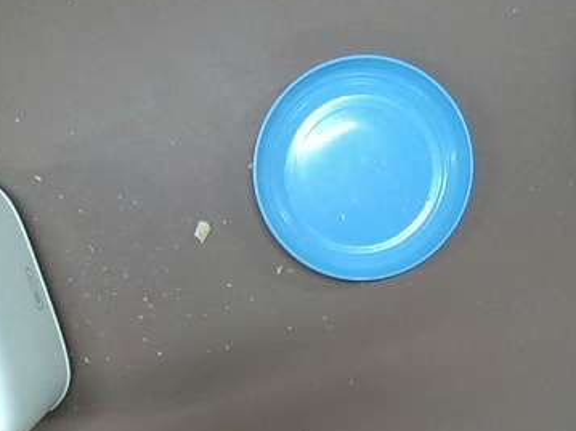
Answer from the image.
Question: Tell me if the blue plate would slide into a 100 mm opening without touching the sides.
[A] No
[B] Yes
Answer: A

